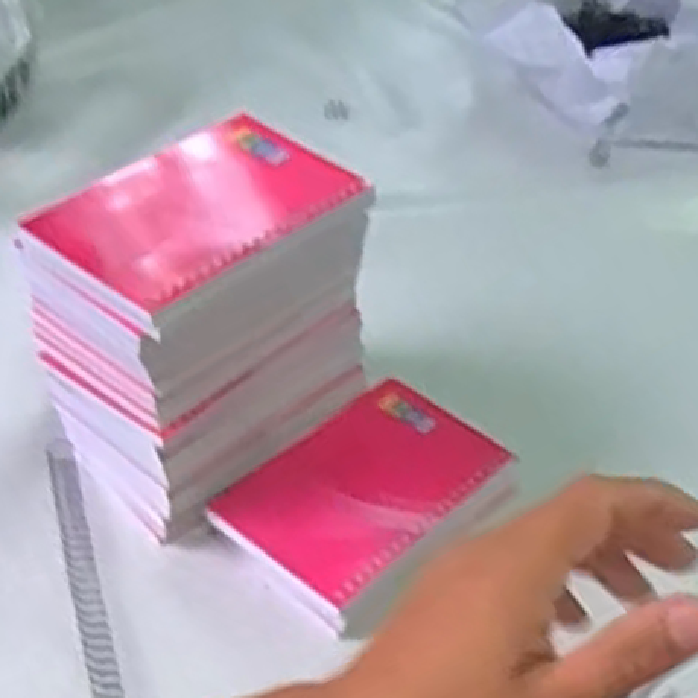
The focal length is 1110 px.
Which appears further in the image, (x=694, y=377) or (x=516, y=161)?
(x=516, y=161)

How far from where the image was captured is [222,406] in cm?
48.1

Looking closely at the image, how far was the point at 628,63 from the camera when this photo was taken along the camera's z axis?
0.774 meters

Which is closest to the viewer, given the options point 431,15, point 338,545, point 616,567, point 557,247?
point 616,567

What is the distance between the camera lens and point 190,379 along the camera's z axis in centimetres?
45.6

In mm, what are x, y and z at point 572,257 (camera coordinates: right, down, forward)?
(141, -57, 718)

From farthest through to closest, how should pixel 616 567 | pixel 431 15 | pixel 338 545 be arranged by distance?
pixel 431 15, pixel 338 545, pixel 616 567

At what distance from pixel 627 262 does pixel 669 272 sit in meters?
0.026

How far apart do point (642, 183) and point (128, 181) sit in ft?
1.447

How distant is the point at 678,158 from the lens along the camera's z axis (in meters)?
0.810

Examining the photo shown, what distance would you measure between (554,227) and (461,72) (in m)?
0.211

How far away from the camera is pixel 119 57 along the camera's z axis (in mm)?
854

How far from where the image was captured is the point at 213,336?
456 mm

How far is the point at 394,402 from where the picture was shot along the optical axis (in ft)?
1.825

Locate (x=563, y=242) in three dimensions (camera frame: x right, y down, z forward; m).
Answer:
(0.137, -0.068, 0.730)

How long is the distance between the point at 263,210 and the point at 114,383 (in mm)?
95

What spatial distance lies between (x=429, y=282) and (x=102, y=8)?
401 mm

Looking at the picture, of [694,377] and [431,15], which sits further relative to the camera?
[431,15]

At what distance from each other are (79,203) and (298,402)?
0.463 ft

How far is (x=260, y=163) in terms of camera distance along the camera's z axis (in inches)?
19.25

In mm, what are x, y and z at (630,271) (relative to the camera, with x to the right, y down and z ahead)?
(174, -47, 708)

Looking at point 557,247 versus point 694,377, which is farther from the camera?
point 557,247

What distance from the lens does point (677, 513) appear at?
35.1cm
